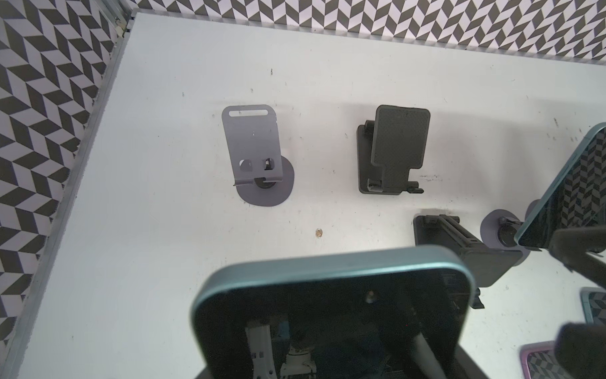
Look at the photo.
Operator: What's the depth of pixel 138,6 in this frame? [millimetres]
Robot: 497 millimetres
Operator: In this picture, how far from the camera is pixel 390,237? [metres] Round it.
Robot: 0.32 metres
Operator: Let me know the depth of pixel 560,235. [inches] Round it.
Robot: 5 inches
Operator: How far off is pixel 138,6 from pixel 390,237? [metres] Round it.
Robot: 0.60 metres
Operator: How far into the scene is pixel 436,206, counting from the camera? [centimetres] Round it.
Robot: 33 centimetres
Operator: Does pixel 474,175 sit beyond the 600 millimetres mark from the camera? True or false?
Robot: false
